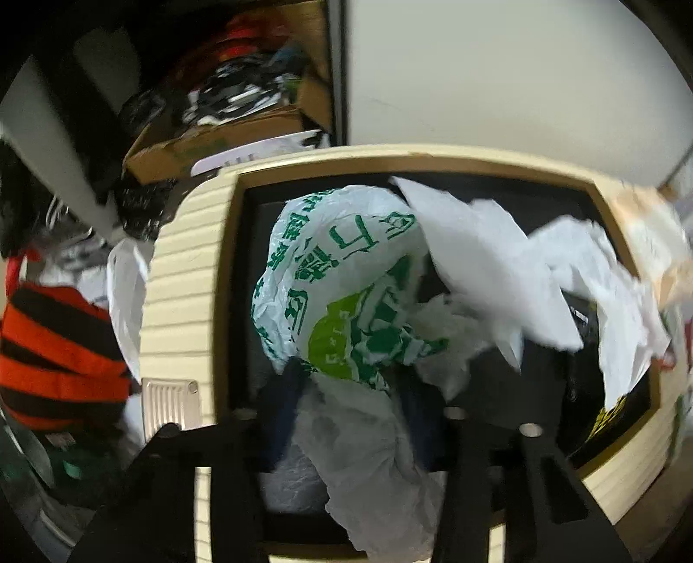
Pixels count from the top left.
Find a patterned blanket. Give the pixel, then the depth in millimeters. not in view
